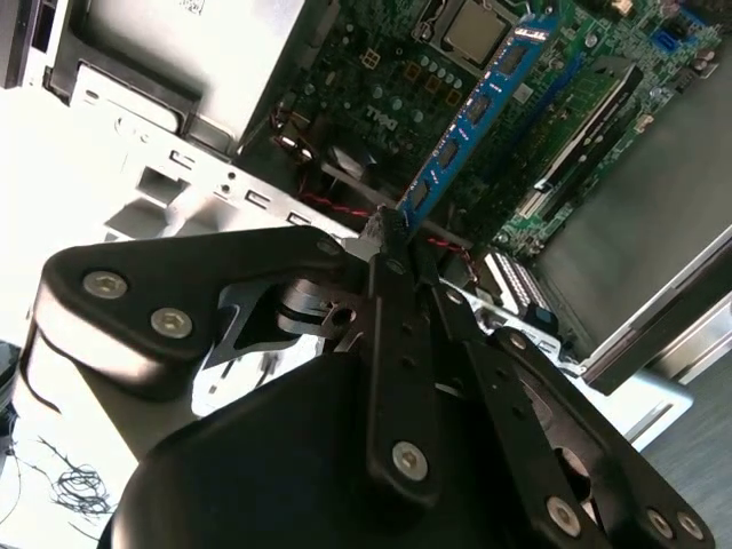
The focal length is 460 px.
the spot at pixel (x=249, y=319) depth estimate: 0.107 m
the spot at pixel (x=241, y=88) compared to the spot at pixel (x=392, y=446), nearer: the spot at pixel (x=392, y=446)
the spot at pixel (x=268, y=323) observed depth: 0.110 m
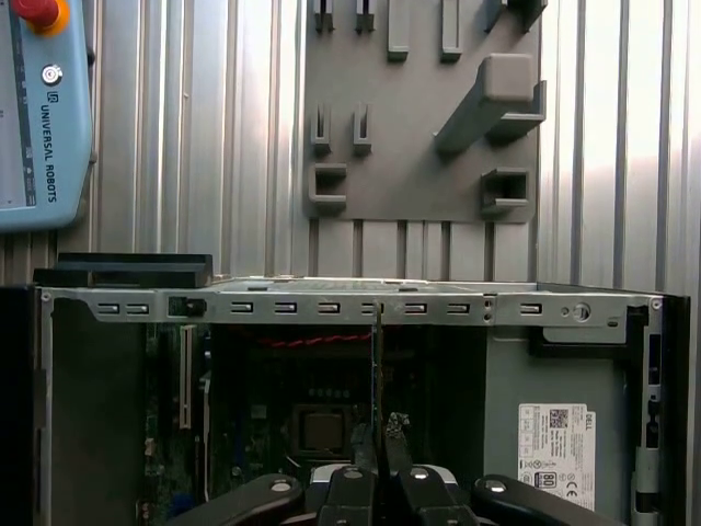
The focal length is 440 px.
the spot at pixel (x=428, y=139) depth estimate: 0.384 m
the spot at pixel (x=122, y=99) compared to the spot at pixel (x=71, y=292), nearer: the spot at pixel (x=71, y=292)
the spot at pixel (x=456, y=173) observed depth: 0.385 m
